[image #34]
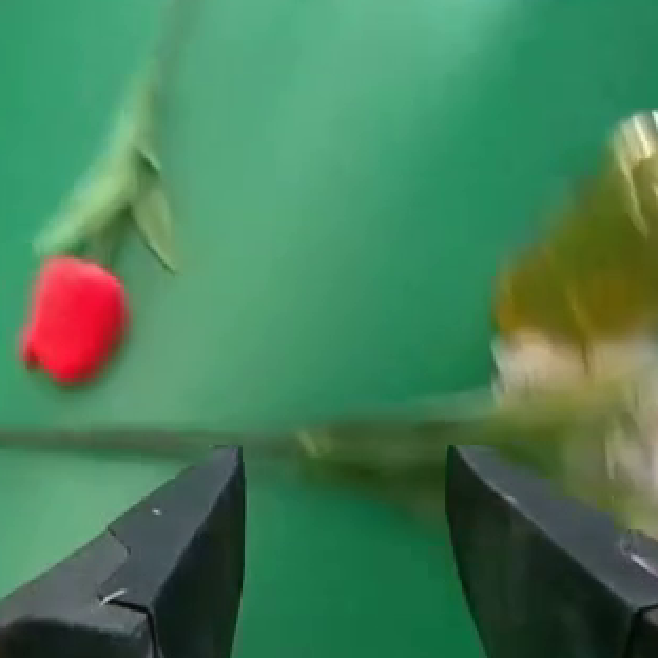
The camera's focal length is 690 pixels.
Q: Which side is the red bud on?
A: Left.
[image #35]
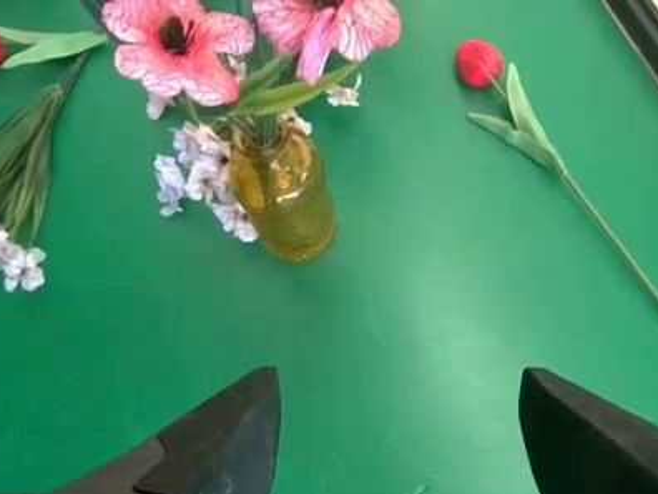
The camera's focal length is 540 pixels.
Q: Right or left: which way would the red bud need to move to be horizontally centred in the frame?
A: Left.
